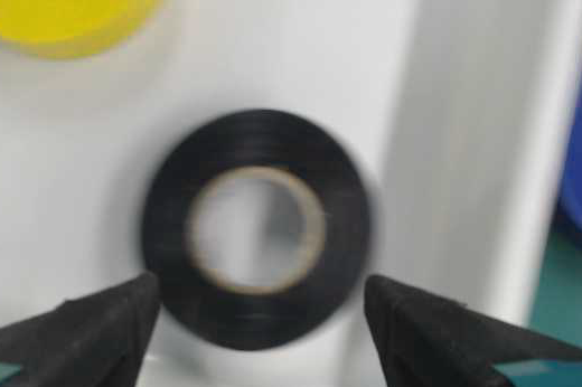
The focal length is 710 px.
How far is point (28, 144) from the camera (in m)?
0.229
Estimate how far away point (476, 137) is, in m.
0.204
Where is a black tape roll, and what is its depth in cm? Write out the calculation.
Position in the image: (271, 139)
Endpoints: (208, 123), (303, 334)
Span in the image = √((303 − 208)² + (334 − 123)²) = 231 px
Actual span ≈ 6.7 cm
Distance from the camera = focal length × actual span ÷ span in the image = 710 × 6.7 ÷ 231 = 20.6 cm
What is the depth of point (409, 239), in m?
0.219
